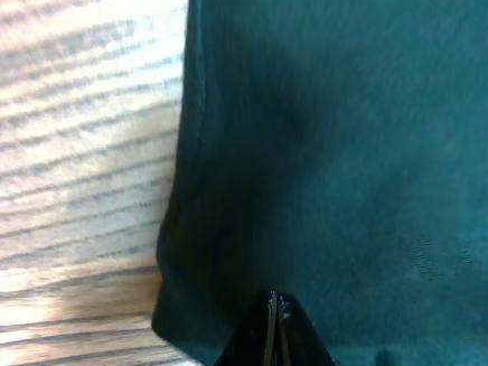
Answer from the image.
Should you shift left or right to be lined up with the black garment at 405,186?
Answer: right
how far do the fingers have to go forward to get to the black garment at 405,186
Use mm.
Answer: 35mm
